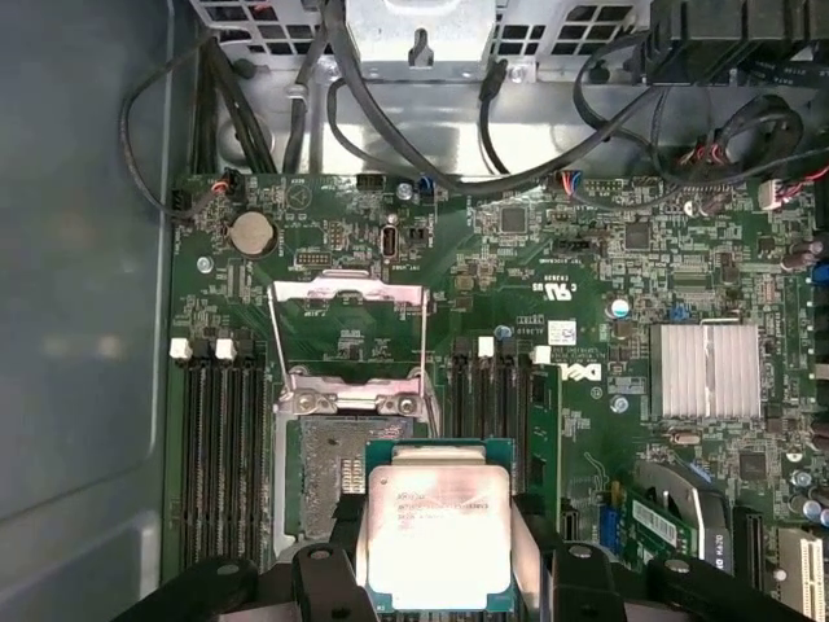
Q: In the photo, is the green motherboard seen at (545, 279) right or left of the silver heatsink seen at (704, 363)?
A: Left.
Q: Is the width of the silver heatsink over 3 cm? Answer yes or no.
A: Yes.
